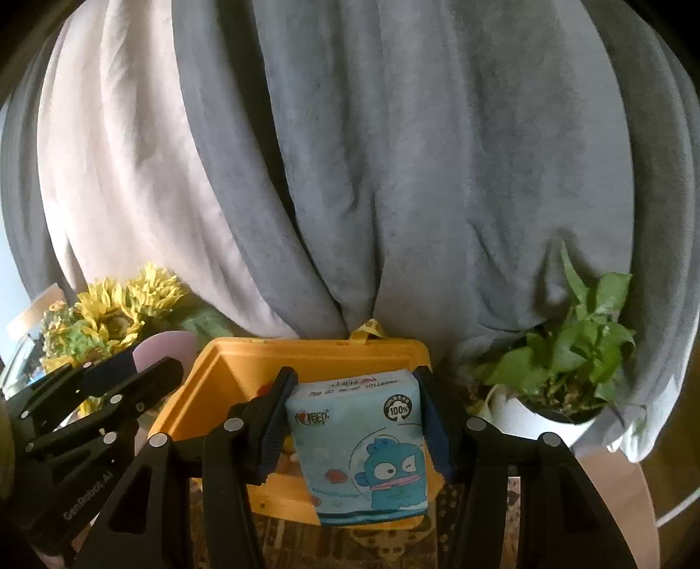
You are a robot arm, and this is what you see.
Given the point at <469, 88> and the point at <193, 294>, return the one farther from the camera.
The point at <193, 294>
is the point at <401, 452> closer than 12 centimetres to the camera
Yes
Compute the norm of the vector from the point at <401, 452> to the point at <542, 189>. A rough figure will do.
About 26 centimetres
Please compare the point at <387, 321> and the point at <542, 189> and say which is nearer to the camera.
The point at <542, 189>
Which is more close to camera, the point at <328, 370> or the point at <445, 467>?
The point at <445, 467>
